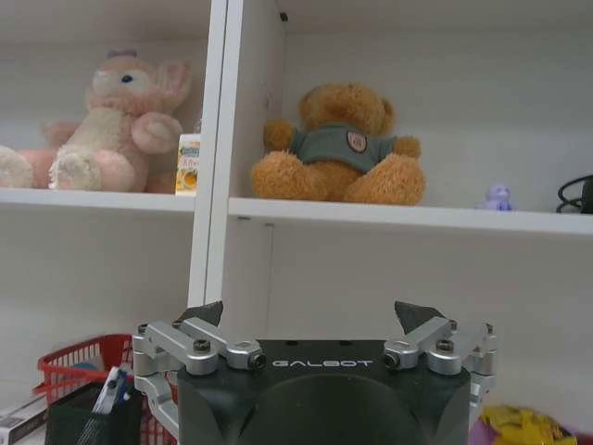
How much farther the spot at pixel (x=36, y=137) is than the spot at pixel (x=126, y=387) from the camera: 11.9 inches.
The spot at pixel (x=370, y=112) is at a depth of 20.3 inches.
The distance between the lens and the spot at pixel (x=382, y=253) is 23.1 inches.
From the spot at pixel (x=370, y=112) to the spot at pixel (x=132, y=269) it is 19.3 inches.
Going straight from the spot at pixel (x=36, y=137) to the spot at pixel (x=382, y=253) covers 27.3 inches.
